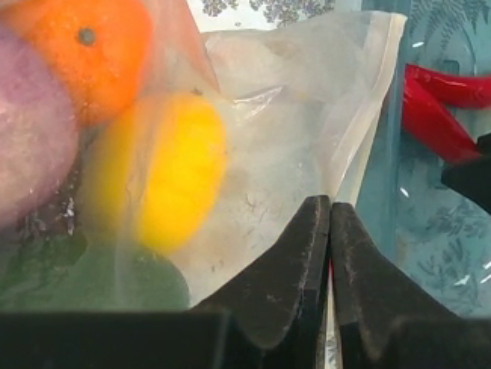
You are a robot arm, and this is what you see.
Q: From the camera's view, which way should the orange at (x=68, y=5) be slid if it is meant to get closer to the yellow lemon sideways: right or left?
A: Right.
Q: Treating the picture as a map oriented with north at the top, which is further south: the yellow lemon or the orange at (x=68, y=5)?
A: The yellow lemon.
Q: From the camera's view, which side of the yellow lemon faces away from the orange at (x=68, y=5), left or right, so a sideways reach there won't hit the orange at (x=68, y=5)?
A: Right.
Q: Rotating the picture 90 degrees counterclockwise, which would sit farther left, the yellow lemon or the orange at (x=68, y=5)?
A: The orange.
